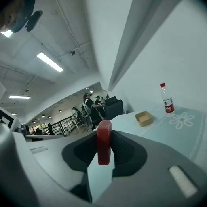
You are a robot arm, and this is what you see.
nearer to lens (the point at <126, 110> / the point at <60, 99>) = point at <126, 110>
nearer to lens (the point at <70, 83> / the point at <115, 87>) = point at <115, 87>
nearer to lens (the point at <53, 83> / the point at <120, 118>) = point at <120, 118>
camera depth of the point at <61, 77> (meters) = 3.04
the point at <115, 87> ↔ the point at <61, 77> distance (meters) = 3.20
